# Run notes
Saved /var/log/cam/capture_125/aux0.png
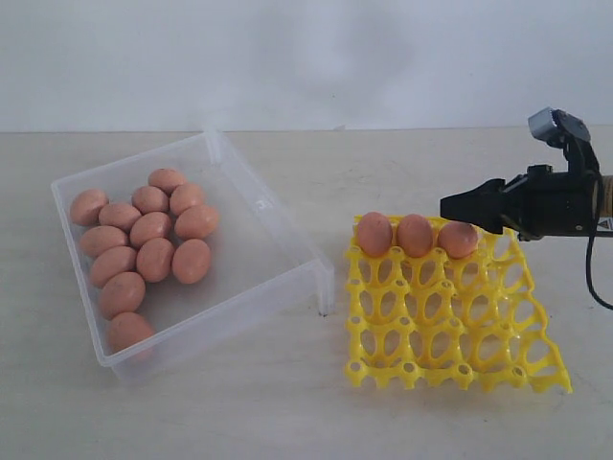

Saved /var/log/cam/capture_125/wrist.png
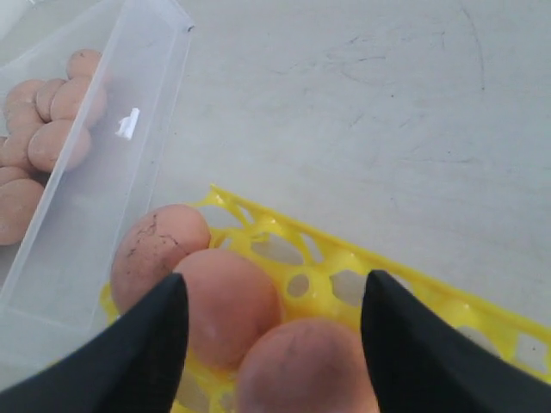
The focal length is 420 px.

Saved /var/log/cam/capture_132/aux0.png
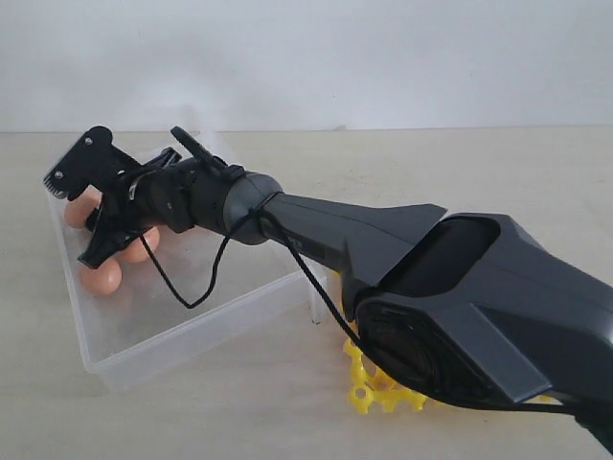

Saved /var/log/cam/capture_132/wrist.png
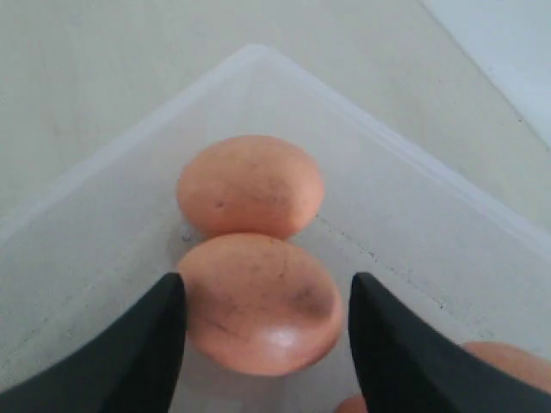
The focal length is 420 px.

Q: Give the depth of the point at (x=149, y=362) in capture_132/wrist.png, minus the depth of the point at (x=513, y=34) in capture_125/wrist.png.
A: -15.1 cm
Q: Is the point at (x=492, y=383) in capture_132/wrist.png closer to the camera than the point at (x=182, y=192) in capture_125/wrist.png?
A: Yes
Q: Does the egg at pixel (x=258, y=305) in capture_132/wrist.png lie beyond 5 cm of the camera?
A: Yes
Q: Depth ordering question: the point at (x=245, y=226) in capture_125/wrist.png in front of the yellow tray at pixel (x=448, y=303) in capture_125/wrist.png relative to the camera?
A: No
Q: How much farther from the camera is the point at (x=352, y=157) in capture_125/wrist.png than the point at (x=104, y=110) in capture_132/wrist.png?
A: 4.5 cm
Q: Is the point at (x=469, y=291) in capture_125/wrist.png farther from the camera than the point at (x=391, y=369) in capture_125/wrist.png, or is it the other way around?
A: The point at (x=469, y=291) in capture_125/wrist.png
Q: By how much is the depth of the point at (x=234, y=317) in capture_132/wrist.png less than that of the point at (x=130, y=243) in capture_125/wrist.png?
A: 8.5 cm
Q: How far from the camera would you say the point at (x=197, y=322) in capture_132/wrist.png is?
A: 11.4 cm
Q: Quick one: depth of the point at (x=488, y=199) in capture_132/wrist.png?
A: 24.4 cm
